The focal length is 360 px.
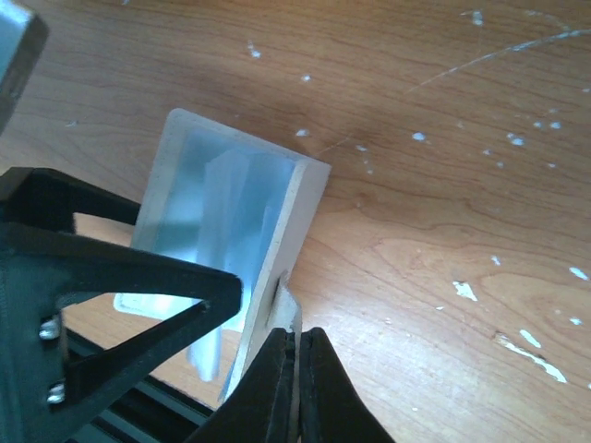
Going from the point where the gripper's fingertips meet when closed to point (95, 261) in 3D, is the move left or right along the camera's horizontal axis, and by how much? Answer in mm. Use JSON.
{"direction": "left", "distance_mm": 56}

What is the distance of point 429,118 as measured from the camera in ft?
0.547

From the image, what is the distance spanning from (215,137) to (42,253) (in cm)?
9.9

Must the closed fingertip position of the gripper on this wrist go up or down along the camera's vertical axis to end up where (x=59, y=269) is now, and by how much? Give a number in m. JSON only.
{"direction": "up", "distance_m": 0.020}

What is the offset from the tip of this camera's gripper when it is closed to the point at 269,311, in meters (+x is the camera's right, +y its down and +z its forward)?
(-0.011, 0.001, 0.036)

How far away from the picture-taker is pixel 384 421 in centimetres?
18.6

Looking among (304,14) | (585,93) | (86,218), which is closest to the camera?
(585,93)

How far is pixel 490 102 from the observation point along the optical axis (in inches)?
6.25

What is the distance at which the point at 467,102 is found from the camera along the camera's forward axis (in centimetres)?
16.1

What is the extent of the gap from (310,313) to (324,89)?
116 millimetres

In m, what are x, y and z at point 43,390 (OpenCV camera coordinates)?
(-0.070, 0.048, 0.100)

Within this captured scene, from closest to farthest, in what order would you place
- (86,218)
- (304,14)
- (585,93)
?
1. (585,93)
2. (304,14)
3. (86,218)

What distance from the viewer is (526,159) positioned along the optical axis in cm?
15.6

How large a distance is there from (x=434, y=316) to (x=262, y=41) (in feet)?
0.538

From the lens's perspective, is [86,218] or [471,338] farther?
[86,218]

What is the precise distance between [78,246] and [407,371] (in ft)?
0.517

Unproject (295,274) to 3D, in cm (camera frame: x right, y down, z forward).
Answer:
(0.0, 2.9, 19.4)

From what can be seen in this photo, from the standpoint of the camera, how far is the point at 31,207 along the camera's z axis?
0.152m

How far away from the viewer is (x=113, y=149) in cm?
22.2

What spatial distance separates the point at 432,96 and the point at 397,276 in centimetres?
8.7

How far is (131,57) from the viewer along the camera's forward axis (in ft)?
0.697

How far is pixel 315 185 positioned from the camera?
0.161 metres

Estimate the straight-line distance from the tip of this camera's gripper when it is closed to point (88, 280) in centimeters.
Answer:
6.0

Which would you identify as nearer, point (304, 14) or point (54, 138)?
point (304, 14)

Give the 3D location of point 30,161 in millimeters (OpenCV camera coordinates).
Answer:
(-181, -39, 244)

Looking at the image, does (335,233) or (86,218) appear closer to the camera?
(335,233)

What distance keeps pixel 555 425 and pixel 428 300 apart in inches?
3.06
